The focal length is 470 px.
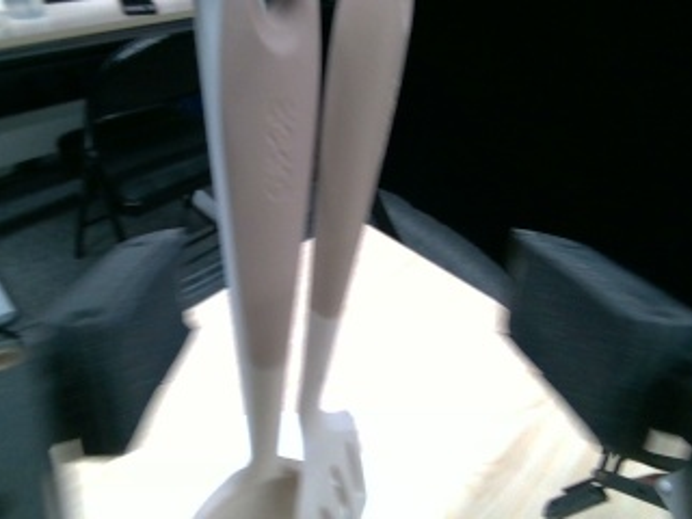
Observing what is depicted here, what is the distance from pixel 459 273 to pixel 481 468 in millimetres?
1089

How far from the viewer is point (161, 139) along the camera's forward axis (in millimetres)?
1268

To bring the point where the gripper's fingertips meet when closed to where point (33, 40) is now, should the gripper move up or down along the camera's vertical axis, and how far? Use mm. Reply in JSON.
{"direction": "up", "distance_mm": 441}

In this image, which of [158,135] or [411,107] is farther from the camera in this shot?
[411,107]

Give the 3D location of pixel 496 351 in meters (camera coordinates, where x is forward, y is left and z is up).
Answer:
(0.565, -0.177, -0.109)

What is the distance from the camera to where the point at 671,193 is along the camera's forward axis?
41.75 inches

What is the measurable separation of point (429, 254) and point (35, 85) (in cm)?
139.6

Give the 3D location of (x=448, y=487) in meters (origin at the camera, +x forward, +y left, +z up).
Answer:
(0.433, -0.093, -0.208)

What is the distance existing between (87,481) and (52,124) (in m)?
1.426

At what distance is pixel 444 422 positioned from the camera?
1.585ft

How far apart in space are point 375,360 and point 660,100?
2.920 feet

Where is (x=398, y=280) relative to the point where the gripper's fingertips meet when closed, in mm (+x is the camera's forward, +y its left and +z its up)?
(527, -68, -26)

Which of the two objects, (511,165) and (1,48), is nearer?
(1,48)

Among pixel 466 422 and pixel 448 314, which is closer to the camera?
pixel 466 422

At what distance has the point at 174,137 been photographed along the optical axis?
50.57 inches

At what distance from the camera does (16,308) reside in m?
1.326

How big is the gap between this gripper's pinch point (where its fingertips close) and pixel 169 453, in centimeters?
39.6

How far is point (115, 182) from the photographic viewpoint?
1.110m

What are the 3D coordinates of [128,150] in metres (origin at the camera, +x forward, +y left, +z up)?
(1.201, 0.573, 0.288)

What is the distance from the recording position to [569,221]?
1.252m

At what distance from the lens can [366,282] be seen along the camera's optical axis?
63.0cm

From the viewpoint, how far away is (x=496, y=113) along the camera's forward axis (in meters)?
1.270

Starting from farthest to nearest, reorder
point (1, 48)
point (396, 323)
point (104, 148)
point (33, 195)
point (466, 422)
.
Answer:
point (33, 195), point (104, 148), point (1, 48), point (396, 323), point (466, 422)

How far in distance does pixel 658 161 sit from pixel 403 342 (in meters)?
0.842

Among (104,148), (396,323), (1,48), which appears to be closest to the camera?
(396,323)

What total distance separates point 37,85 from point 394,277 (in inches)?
57.63

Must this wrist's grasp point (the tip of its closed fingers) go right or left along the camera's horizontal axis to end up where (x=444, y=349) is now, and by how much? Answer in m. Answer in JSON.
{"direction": "right", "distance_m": 0.111}
